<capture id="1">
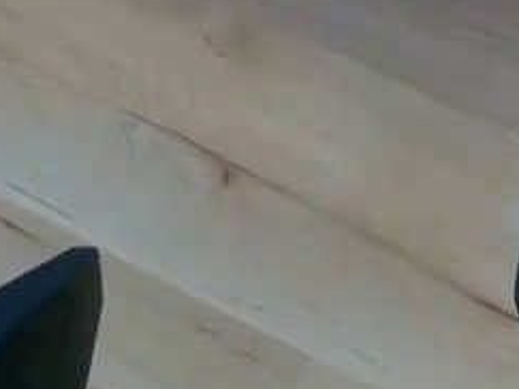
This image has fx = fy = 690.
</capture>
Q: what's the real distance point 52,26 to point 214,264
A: About 0.096 meters.
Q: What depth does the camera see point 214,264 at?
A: Depth: 0.228 meters.
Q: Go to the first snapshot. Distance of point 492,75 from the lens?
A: It's about 0.209 meters away.
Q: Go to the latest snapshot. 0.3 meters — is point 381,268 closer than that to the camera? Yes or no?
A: yes
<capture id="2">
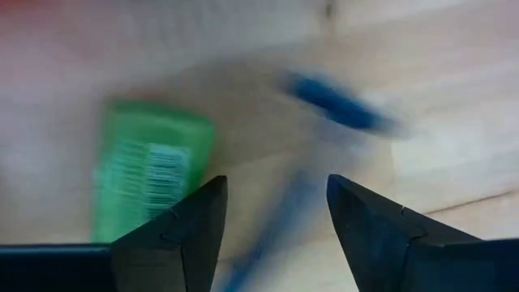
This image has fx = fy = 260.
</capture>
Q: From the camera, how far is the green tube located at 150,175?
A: Roughly 0.091 meters.
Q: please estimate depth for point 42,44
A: About 0.093 meters.
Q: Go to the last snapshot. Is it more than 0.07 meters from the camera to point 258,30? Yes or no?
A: yes
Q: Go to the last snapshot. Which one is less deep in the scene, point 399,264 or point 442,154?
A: Point 399,264 is nearer.
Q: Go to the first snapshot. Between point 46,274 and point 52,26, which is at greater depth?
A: It would be point 52,26.
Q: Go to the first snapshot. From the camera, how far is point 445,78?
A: Approximately 0.212 meters.
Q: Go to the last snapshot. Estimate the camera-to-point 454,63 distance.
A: Somewhere near 0.112 meters.
